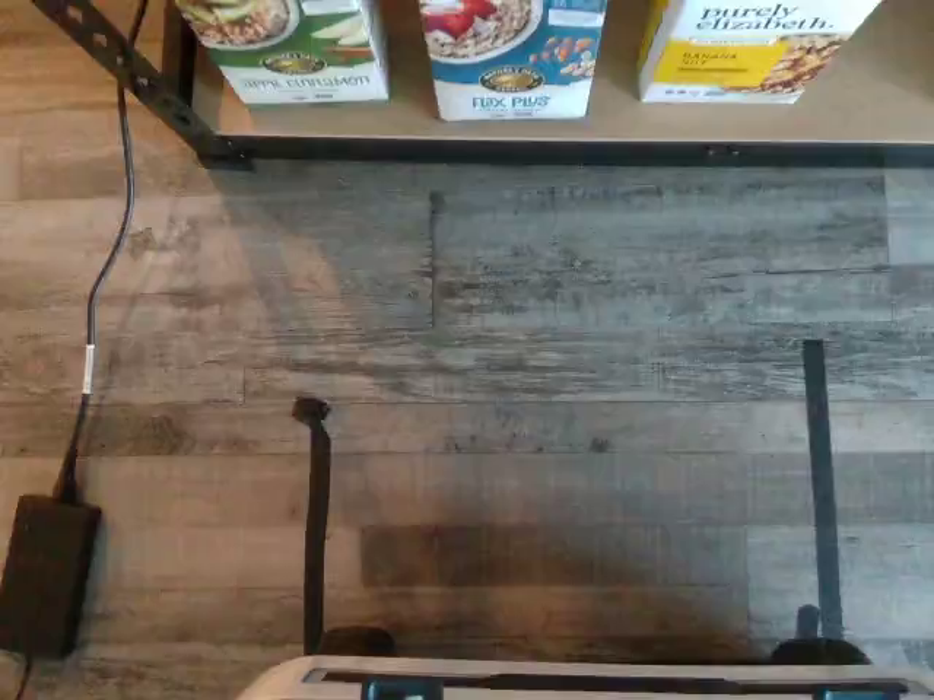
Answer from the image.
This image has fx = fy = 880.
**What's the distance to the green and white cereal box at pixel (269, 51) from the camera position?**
66.3 centimeters.

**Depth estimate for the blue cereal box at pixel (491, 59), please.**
65.0 centimeters.

